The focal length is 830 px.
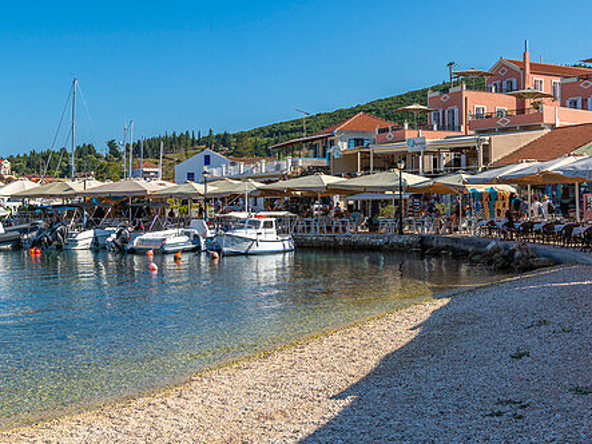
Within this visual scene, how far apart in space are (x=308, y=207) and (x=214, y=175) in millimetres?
15419

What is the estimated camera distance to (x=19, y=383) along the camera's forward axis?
1246 cm

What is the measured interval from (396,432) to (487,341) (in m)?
5.52

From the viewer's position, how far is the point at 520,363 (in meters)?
11.4

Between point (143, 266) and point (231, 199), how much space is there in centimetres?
3467

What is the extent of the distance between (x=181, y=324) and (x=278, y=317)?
8.08ft

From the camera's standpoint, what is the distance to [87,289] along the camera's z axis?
26.6m

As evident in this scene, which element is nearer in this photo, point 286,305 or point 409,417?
point 409,417

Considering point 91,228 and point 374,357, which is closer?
point 374,357

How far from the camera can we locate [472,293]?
21.6 meters

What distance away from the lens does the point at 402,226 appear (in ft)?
148

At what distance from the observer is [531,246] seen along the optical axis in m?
31.6

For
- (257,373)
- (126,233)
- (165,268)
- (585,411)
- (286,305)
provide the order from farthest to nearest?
(126,233), (165,268), (286,305), (257,373), (585,411)

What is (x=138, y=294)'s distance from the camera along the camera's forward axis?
2498 centimetres

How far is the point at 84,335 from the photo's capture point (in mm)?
17270

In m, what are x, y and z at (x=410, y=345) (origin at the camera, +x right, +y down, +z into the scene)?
(1.88, 2.07, 14.29)

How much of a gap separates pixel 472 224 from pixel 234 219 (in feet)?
39.2

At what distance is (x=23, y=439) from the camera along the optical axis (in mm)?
8878

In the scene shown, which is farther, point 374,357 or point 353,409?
point 374,357

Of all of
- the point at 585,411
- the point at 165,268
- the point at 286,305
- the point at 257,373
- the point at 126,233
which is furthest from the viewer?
the point at 126,233

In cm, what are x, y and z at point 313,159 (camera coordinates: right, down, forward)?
(128, -510, 6909)

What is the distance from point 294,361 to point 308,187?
29847 millimetres

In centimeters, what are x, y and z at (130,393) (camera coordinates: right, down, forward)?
(-241, 249, 1182)
